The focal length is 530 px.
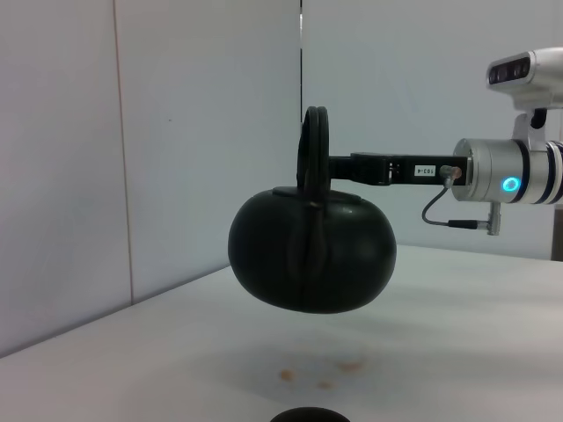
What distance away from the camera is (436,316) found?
561 mm

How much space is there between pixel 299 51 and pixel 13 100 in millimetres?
525

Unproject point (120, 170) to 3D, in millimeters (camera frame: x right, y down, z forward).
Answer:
(-172, -48, 600)

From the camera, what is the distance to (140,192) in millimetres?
627

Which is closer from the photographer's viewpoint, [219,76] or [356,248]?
[356,248]

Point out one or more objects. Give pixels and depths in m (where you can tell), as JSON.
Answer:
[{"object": "handle", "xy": [315, 147]}, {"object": "pale wall", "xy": [176, 132], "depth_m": 0.667}, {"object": "teapot", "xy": [311, 254], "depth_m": 0.342}]

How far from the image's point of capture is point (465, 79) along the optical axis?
78.9 cm

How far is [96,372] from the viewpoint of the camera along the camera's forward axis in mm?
456

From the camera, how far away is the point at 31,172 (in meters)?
0.510

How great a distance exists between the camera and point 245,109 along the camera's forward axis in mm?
784

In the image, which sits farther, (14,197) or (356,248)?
(14,197)

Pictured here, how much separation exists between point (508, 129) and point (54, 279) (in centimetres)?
63.0

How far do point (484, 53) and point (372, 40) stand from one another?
169 millimetres

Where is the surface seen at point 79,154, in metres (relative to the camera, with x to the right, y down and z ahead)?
(-0.201, -0.060, 0.553)

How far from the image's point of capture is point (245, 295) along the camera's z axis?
648 mm

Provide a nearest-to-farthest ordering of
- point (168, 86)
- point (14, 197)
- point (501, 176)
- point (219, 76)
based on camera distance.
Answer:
point (501, 176), point (14, 197), point (168, 86), point (219, 76)

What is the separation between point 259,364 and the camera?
460mm

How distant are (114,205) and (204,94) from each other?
201 mm
